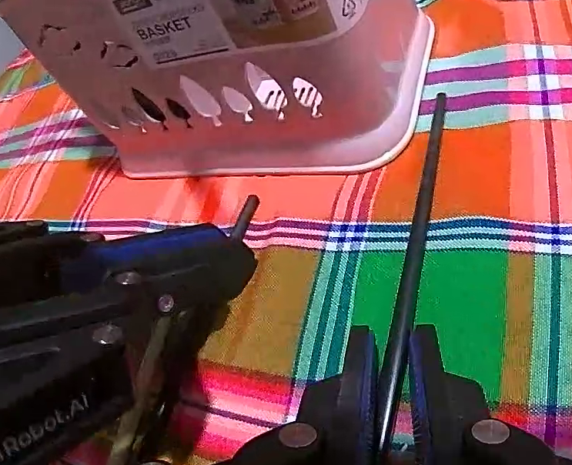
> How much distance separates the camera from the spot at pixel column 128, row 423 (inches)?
5.8
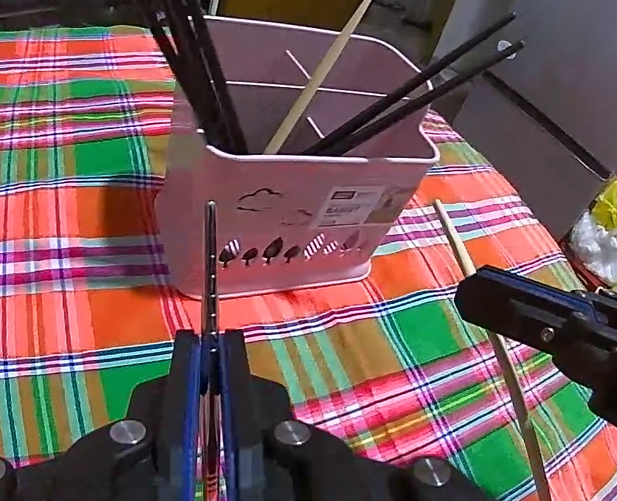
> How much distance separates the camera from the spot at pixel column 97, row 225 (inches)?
10.8
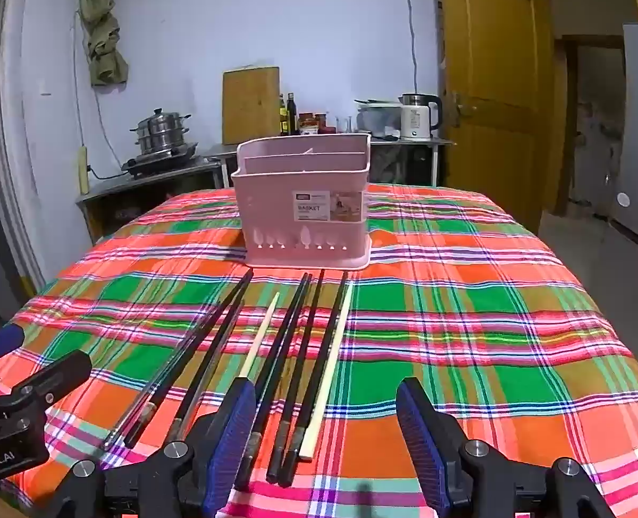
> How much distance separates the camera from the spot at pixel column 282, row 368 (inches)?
9.0
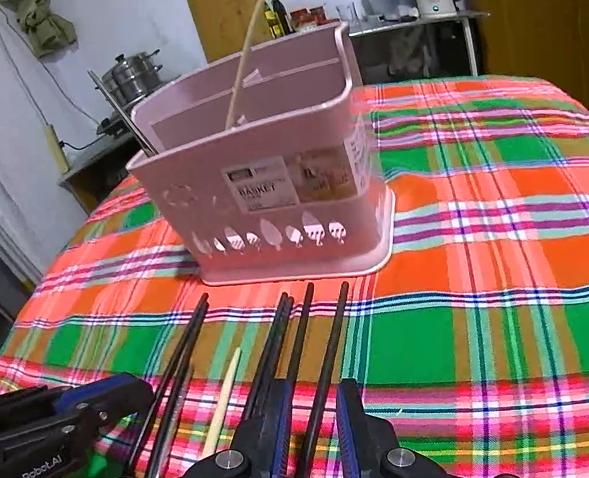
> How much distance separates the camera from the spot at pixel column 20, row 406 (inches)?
5.7
